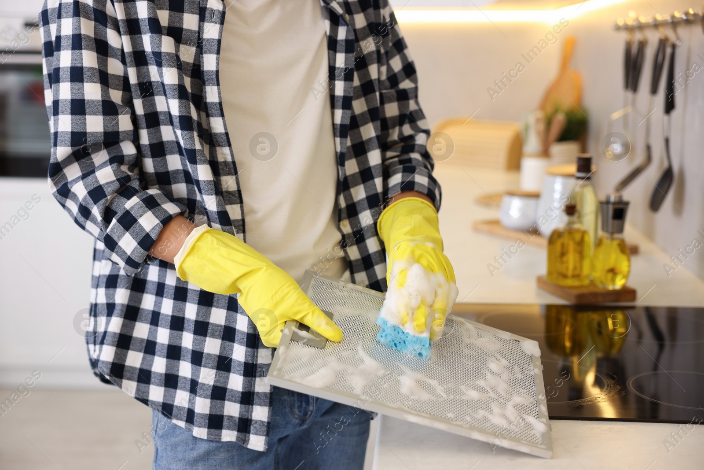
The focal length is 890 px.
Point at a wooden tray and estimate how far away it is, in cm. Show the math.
Location: (524, 236)
Edges: (471, 226), (636, 251)
Apparent size = √((636 - 471)² + (251 - 226)²) = 167 px
Physical size ≈ 38.8 cm
Distance = focal length · physical size / apparent size = 890 · 38.8 / 167 = 206.8 cm
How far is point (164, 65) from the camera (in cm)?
115.5
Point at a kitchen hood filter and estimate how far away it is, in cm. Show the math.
Location: (416, 385)
Edges: (283, 332), (547, 411)
Apparent size = √((547 - 283)² + (411 - 332)²) = 276 px
Physical size ≈ 34.6 cm
Distance = focal length · physical size / apparent size = 890 · 34.6 / 276 = 111.6 cm
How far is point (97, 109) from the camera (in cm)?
113.8
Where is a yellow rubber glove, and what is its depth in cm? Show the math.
Location: (251, 284)
Edges: (186, 242), (339, 340)
Apparent size = √((339 - 186)² + (340 - 242)²) = 182 px
Physical size ≈ 23.9 cm
Distance = focal length · physical size / apparent size = 890 · 23.9 / 182 = 116.9 cm
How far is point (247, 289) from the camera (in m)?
1.166
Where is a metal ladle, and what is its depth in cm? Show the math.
Location: (654, 90)
Edges: (621, 190), (664, 32)
Apparent size = √((664 - 621)² + (190 - 32)²) = 164 px
Physical size ≈ 34.6 cm
Distance = focal length · physical size / apparent size = 890 · 34.6 / 164 = 187.8 cm
